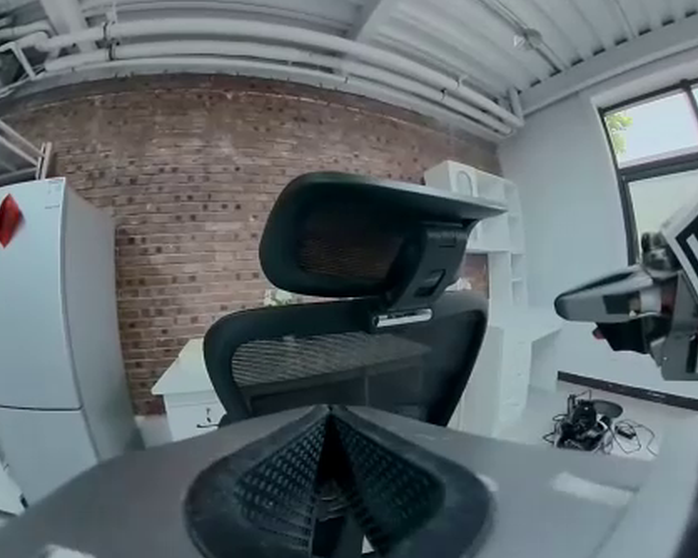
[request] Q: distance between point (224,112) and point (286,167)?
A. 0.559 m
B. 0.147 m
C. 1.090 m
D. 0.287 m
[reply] A
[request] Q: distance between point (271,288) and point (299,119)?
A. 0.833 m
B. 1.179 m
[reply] B
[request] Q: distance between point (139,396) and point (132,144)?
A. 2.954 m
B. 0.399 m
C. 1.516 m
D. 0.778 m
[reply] C
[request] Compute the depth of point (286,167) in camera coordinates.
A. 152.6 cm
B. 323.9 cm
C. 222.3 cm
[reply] A
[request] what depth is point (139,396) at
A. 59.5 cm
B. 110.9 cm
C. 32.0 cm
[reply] B
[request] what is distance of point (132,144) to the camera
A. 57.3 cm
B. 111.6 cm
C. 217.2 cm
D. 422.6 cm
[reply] B
